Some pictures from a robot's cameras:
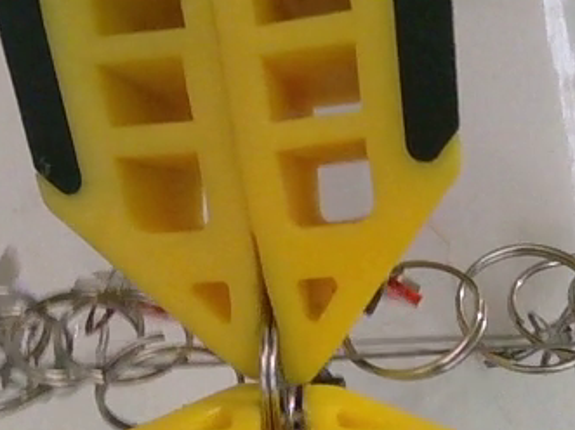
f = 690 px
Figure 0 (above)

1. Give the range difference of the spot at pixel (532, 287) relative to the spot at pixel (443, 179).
18.0 centimeters
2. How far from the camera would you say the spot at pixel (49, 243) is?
27.7 centimeters
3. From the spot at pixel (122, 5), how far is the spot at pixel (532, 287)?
21.5 centimeters
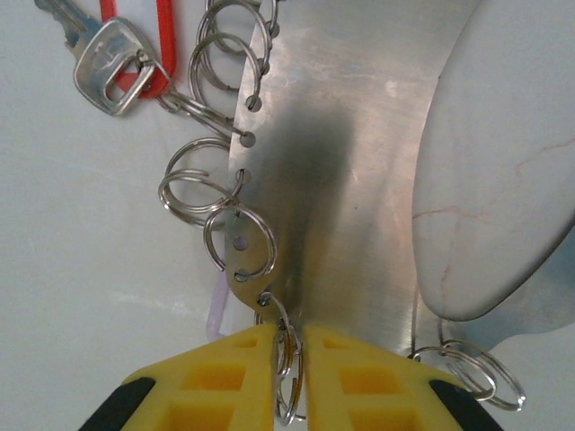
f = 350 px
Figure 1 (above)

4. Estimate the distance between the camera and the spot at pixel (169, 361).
7.1 centimeters
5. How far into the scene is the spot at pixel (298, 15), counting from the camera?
9.0 centimeters
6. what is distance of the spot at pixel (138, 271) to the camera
11.4 centimeters
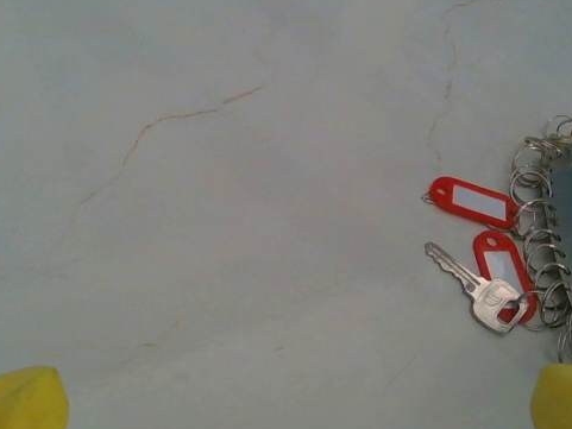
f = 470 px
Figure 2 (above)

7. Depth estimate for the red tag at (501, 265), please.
22.9 centimeters
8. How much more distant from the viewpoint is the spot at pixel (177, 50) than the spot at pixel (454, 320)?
6.2 centimeters
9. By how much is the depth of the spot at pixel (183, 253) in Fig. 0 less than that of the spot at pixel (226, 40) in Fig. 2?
19.8 centimeters
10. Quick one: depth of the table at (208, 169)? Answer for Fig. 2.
23.1 centimeters
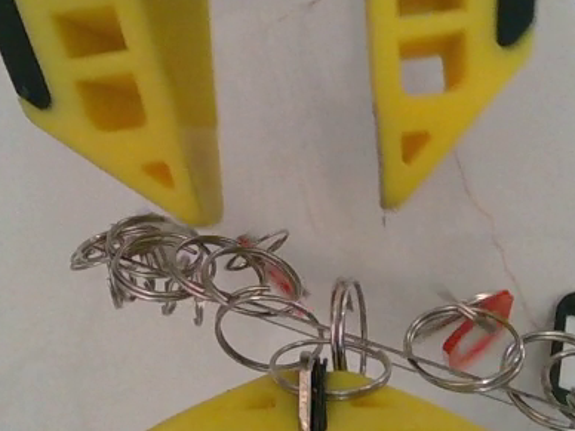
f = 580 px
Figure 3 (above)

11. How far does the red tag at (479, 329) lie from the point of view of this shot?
23.5 centimeters
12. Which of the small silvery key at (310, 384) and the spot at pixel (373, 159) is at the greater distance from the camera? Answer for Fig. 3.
The spot at pixel (373, 159)
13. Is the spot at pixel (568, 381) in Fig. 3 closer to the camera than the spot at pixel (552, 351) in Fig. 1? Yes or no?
No
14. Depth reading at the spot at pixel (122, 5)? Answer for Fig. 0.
8.2 centimeters
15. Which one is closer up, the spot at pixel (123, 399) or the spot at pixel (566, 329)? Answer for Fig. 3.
The spot at pixel (566, 329)
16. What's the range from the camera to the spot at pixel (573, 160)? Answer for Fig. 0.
26.0 centimeters
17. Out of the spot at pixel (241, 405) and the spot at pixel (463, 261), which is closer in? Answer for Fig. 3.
The spot at pixel (241, 405)
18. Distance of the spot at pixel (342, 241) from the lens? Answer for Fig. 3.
25.3 centimeters
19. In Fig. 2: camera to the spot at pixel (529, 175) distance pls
26.7 centimeters
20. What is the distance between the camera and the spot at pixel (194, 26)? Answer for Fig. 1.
10.0 centimeters
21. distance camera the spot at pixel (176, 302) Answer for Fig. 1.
11.4 centimeters
